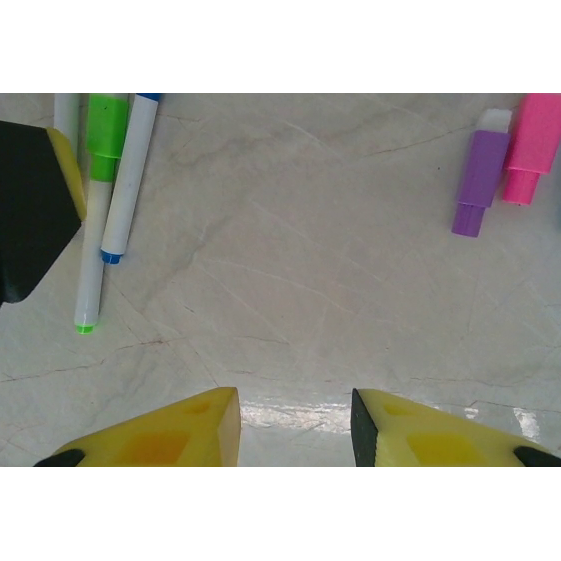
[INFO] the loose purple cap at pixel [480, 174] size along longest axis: 4 cm.
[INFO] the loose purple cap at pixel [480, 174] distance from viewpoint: 13 cm.
